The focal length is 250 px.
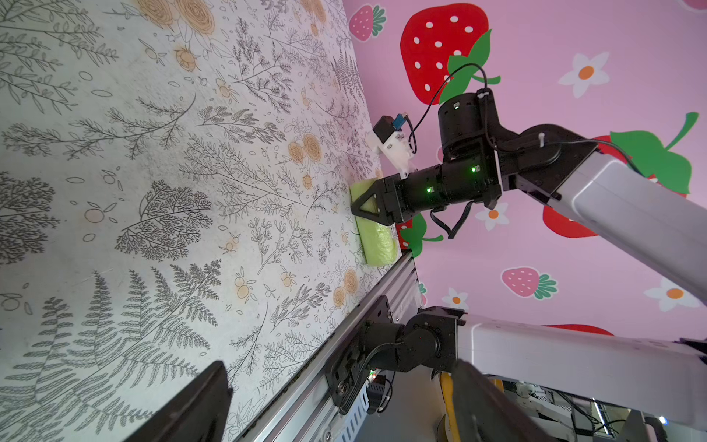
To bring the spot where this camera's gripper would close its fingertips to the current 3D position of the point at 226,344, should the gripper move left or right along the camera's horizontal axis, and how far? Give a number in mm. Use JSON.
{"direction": "left", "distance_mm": 104}

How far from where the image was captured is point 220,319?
217mm

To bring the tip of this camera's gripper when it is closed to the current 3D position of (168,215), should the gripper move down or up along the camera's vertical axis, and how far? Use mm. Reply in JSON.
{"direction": "up", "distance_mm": 61}

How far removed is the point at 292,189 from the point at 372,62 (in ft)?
1.41

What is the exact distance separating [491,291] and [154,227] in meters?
0.62

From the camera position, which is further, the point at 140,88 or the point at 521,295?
the point at 521,295

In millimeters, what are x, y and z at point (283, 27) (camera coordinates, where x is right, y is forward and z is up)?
(-88, 353, 270)

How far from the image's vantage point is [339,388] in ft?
1.02

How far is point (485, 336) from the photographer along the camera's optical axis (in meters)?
0.31

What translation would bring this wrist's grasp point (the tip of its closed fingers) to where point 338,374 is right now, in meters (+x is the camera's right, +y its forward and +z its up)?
(-0.009, 0.221, -0.123)

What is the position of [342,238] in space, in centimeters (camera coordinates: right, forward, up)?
(-0.4, 39.0, -1.4)

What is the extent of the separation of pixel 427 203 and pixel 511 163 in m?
0.11

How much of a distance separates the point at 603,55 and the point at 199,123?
1.955 ft

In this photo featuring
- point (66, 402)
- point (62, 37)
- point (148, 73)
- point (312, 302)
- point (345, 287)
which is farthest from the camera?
point (345, 287)

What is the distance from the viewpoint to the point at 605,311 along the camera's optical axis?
18.25 inches

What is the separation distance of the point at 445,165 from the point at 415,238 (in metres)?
0.30

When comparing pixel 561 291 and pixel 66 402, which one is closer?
pixel 66 402

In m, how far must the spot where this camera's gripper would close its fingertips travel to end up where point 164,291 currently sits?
0.16

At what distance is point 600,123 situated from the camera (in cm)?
41.3

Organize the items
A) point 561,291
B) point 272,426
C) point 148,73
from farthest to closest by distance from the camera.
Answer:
point 561,291, point 272,426, point 148,73

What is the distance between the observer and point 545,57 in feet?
1.40

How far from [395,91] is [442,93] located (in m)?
0.10

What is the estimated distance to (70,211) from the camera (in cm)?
15.4

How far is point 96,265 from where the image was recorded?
15.9cm

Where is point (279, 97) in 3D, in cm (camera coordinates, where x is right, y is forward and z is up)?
(-8.6, 32.3, 16.2)

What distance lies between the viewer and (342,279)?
37.4 centimetres

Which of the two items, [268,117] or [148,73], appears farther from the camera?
[268,117]
